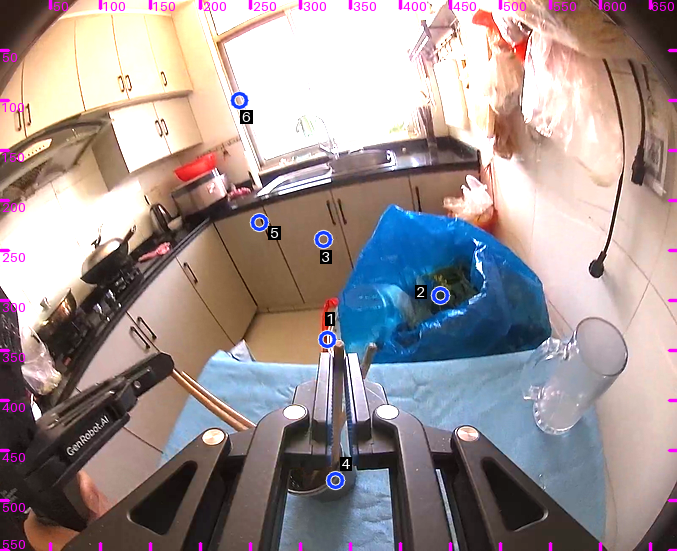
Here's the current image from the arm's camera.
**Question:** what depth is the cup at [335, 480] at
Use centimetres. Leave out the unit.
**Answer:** 20.0

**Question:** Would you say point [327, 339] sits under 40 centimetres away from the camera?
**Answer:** No.

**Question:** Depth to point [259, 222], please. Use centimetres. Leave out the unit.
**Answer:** 131.0

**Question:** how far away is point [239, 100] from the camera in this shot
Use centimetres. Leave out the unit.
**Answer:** 138.5

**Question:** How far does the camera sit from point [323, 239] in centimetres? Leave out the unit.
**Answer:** 132.0

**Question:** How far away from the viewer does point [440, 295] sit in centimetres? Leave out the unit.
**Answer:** 61.0

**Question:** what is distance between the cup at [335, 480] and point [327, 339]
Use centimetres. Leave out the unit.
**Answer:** 55.6

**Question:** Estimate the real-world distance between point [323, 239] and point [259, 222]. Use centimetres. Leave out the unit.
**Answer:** 36.3

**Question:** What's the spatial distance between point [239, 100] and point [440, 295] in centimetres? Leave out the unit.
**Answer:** 183.5

